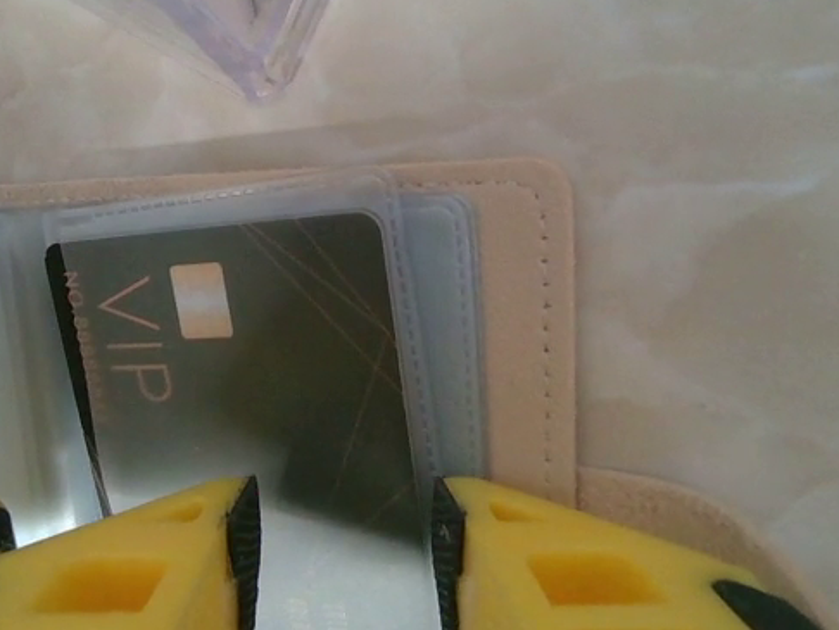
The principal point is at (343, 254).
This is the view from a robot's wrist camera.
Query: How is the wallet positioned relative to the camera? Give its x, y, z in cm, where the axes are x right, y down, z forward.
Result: (2.2, 0.3, 8.9)
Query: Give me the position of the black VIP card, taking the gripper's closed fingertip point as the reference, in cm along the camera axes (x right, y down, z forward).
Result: (-1.7, -2.1, 0.8)
